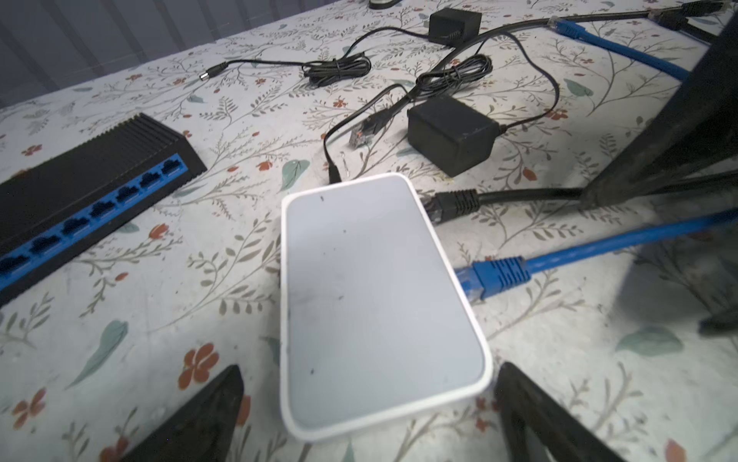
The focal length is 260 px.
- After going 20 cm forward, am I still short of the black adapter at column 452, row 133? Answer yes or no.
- no
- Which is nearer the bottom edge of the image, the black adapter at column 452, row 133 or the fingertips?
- The fingertips are nearer the bottom of the image than the black adapter at column 452, row 133.
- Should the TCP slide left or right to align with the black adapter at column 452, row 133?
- Hmm, right.
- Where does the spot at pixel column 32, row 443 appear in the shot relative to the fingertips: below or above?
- In the shot, the spot at pixel column 32, row 443 is below the fingertips.
